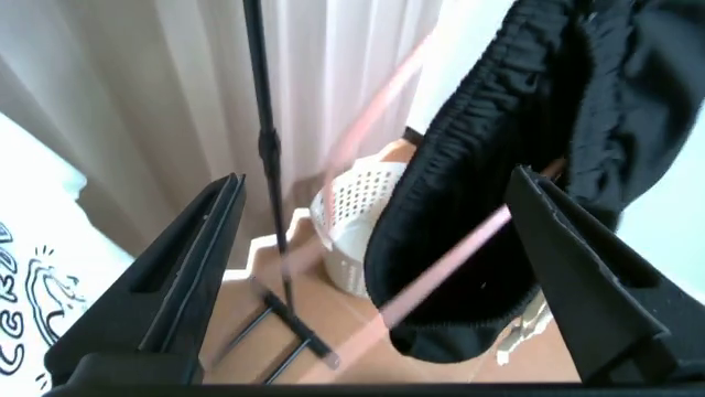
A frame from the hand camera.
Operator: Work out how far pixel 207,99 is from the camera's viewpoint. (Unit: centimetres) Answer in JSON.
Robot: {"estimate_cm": 73.6}
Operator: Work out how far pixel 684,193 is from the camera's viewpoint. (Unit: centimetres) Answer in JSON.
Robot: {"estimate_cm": 104.9}
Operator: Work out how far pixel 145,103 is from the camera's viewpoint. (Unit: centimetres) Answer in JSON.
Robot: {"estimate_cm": 64.0}
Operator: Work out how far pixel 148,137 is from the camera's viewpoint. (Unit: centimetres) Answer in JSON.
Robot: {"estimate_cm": 69.7}
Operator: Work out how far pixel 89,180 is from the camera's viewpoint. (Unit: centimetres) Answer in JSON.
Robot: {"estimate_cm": 59.8}
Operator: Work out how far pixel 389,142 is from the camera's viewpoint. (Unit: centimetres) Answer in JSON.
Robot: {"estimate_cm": 161.0}
